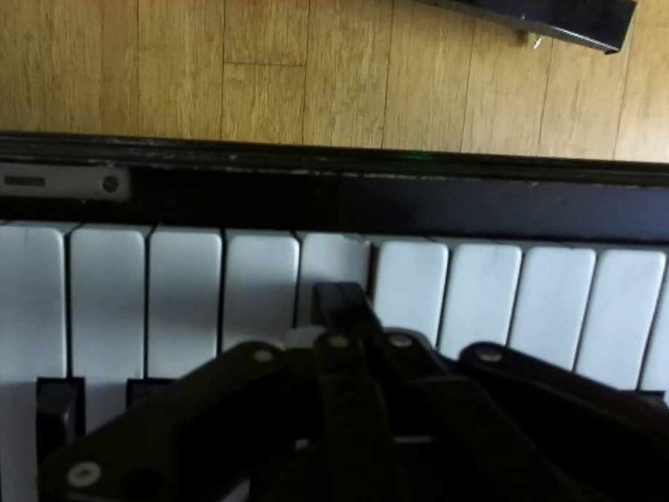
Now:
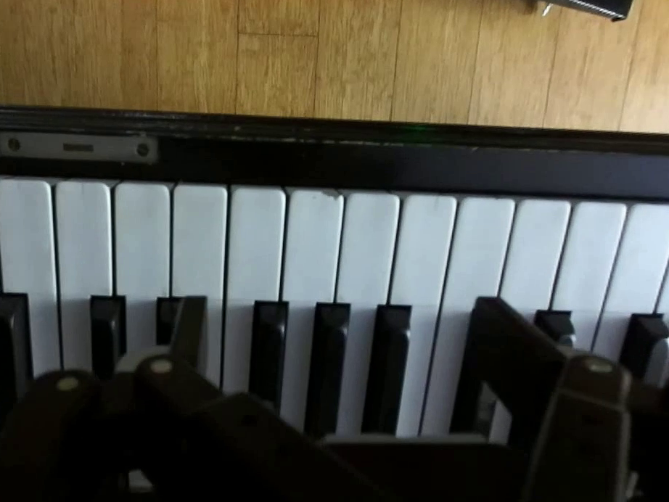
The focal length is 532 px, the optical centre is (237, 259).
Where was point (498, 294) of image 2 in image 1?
[572, 370]
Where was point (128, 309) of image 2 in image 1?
[87, 395]
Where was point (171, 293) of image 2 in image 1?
[146, 373]
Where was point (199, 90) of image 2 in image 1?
[183, 120]
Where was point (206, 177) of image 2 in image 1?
[193, 219]
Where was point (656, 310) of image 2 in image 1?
out of view
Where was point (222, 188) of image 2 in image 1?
[214, 234]
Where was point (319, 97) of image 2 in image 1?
[308, 128]
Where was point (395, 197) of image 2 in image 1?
[442, 246]
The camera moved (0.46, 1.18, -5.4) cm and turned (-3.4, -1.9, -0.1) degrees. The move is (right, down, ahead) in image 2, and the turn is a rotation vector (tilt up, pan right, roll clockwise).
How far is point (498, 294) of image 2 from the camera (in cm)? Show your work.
Same point in image 1: (572, 370)
Lens distortion: small
With the camera's turn undone = (572, 370) rotated by (3.4, 1.9, 0.1) degrees = (593, 340)
Disparity in x = 593 - 498 = 95 px
Pixels from centre = 593 - 237 = 356 px
Depth = (focal length * move right - pixels from centre * move ahead) / disparity = (532 * 0.46 - 356 * (-5.4)) / 95 = (244.72 - (-1922.4)) / 95 = 2167.12 / 95 = 22.8 cm
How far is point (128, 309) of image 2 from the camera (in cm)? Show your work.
Same point in image 1: (87, 395)
Lens distortion: small
With the camera's turn undone = (87, 395) rotated by (3.4, 1.9, 0.1) degrees = (108, 361)
Disparity in y = 361 - 309 = 52 px
Pixels from centre = 361 - 259 = 102 px
Depth = (focal length * move down - pixels from centre * move ahead) / disparity = (532 * 1.18 - 102 * (-5.4)) / 52 = (627.76 - (-550.8)) / 52 = 1178.56 / 52 = 22.7 cm
